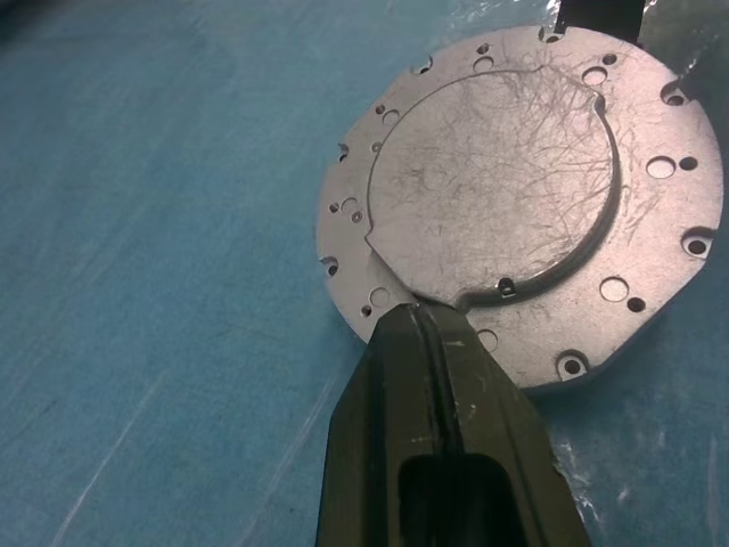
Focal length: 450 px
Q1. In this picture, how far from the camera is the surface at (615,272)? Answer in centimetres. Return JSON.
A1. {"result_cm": 9.6}

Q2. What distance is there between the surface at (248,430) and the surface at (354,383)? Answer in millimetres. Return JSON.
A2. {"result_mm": 78}

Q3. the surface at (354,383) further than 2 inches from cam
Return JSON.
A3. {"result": true}

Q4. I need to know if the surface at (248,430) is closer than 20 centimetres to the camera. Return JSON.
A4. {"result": true}

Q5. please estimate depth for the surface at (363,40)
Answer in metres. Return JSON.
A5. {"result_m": 0.245}

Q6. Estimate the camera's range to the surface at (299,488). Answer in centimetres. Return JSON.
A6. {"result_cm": 12.4}

